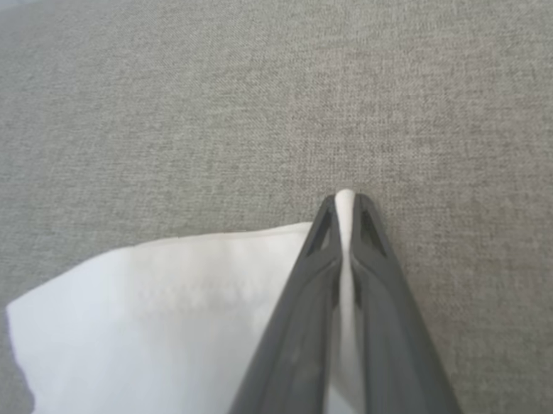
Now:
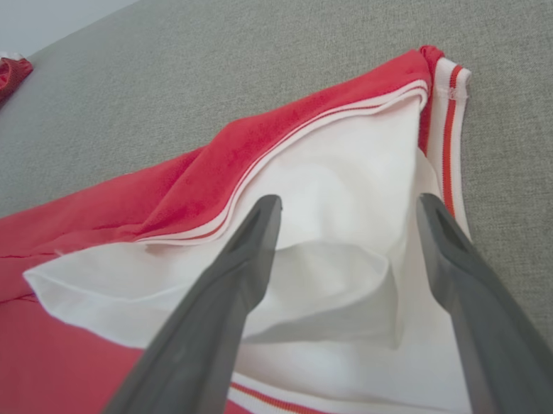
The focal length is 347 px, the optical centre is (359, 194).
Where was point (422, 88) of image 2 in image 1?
moved
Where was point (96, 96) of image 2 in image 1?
out of view
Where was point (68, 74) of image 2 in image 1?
out of view
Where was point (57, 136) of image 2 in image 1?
out of view
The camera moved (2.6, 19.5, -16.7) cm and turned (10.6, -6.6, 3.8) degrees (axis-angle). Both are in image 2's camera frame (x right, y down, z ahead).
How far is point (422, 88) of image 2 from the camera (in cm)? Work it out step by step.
Match in image 1: it moved, so can't triangulate
Depth ≈ 14.4 cm
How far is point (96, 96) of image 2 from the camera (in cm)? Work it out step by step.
Match in image 1: out of view, so can't triangulate
Depth ≈ 28.5 cm
